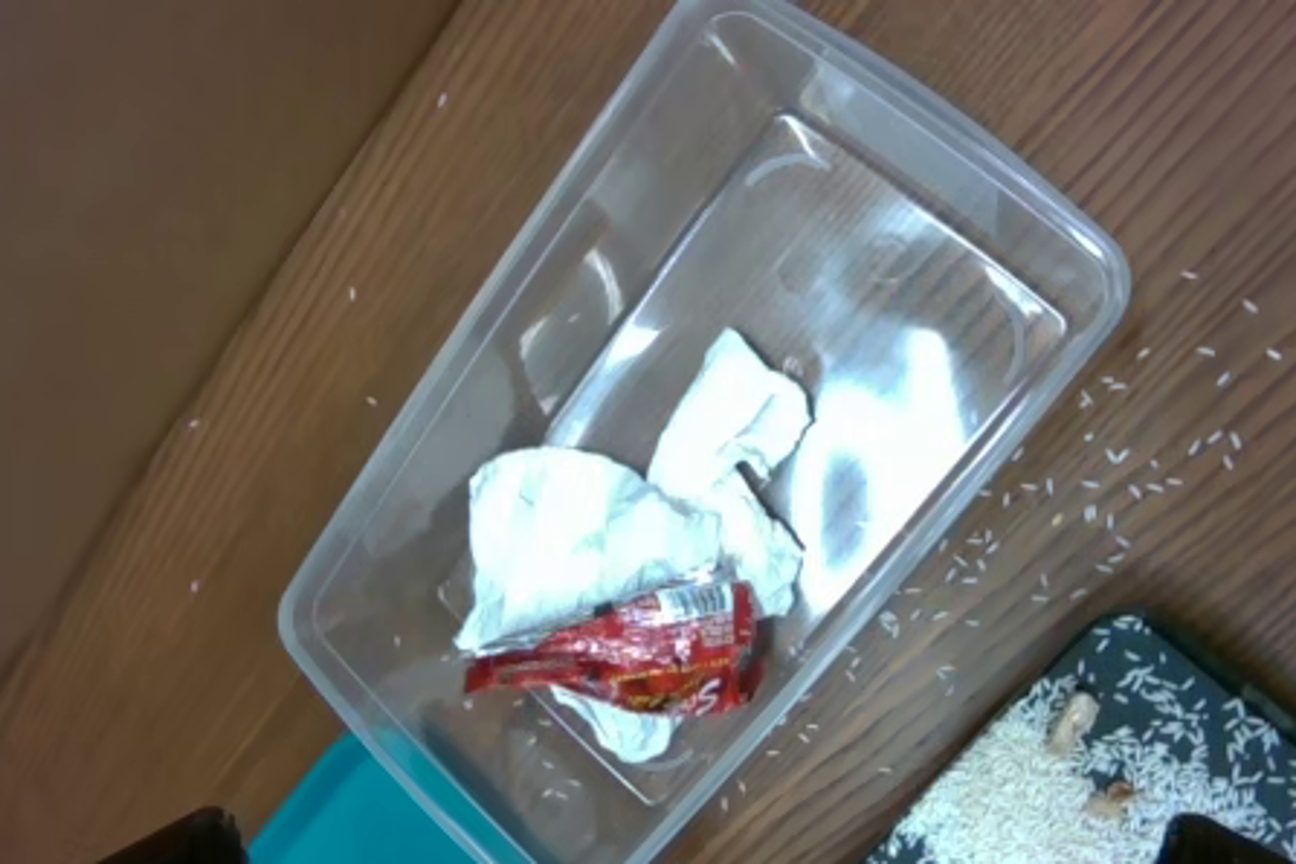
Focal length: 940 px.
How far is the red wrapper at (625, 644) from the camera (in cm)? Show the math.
True size ≈ 10.4 cm
Edge pixels: (519, 639), (748, 650)
Size in pixels = √((748 - 519)² + (650 - 639)²) = 229 px
Distance from the camera = focal length × true size / size in pixels = 940 × 10.4 / 229 = 42.7 cm
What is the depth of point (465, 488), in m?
0.44
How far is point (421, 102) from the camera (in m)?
0.48
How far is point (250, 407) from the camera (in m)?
0.52
